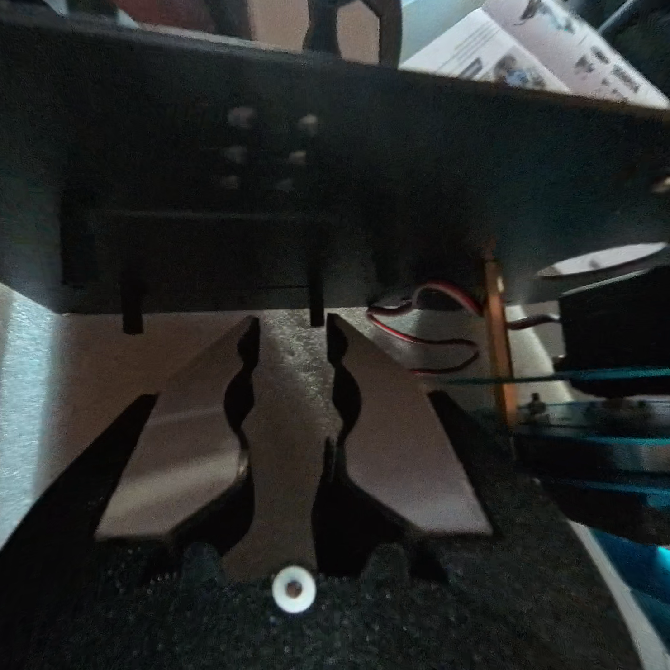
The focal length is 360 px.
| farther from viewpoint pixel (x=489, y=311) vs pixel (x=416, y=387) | Pixel (x=489, y=311). |
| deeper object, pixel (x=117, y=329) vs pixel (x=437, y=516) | Pixel (x=117, y=329). |
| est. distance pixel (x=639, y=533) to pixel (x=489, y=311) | 8 cm. |
